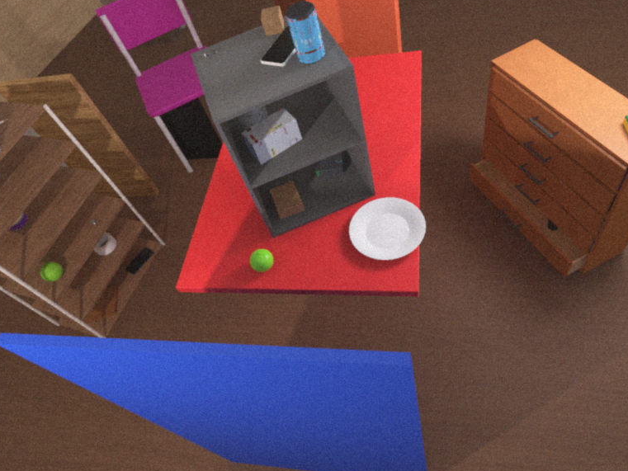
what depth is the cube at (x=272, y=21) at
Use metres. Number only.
1.19
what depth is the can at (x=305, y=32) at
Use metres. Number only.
1.05
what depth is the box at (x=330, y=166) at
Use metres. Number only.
1.52
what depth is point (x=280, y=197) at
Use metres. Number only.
1.48
